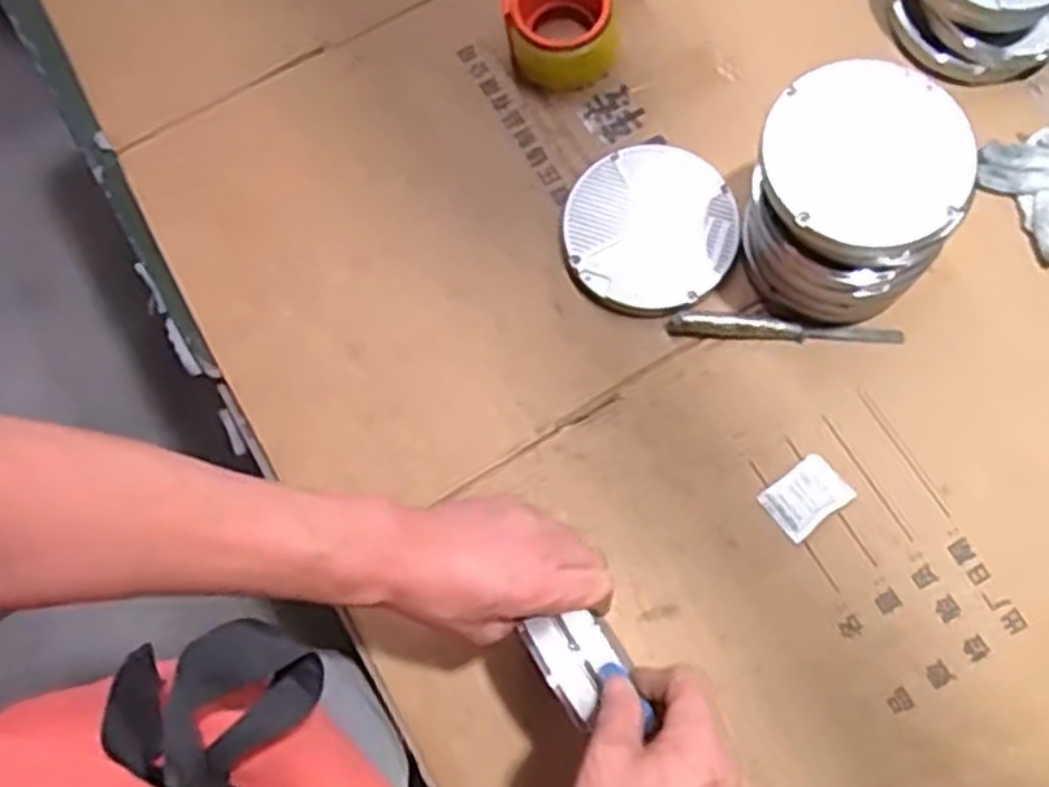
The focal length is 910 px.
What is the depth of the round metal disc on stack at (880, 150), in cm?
61.0
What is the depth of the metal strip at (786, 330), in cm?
70.0
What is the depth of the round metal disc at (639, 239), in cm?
72.5
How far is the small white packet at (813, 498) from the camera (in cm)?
66.3
